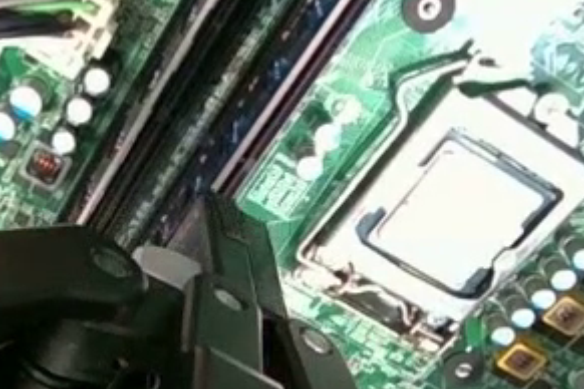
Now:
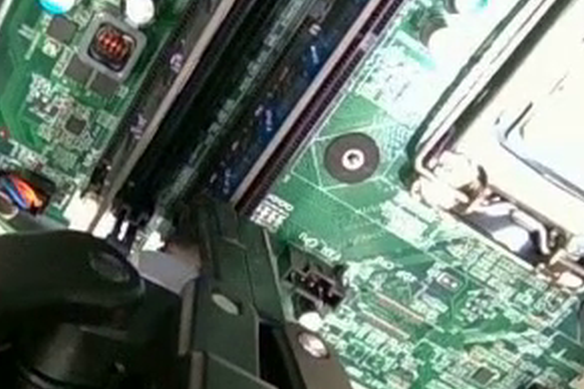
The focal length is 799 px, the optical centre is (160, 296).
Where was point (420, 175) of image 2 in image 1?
[300, 263]
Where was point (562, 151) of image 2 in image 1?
[412, 247]
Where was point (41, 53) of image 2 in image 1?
out of view
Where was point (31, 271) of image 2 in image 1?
on the gripper
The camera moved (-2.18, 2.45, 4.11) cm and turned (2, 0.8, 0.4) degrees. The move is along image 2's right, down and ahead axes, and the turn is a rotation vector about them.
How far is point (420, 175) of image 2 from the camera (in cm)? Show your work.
In image 1: (300, 263)
Lens distortion: small
With the camera's turn undone = (300, 263) rotated by (-2, -0.8, -0.4) degrees = (288, 290)
Shift in x = 288 - 420 = -132 px
Pixels from centre = 288 - 160 = 128 px
Depth = (focal length * move right - pixels from centre * move ahead) / shift = (799 * (-2.18) - 128 * 4.11) / (-132) = (-1741.82 - 526.08) / (-132) = -2267.9 / (-132) = 17.2 cm
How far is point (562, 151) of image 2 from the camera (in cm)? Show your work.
In image 1: (412, 247)
Lens distortion: small
With the camera's turn undone = (412, 247) rotated by (-2, -0.8, -0.4) degrees = (399, 273)
Shift in x = 399 - 562 = -163 px
Pixels from centre = 399 - 160 = 239 px
Depth = (focal length * move right - pixels from centre * move ahead) / shift = (799 * (-2.18) - 239 * 4.11) / (-163) = (-1741.82 - 982.29) / (-163) = -2724.11 / (-163) = 16.7 cm
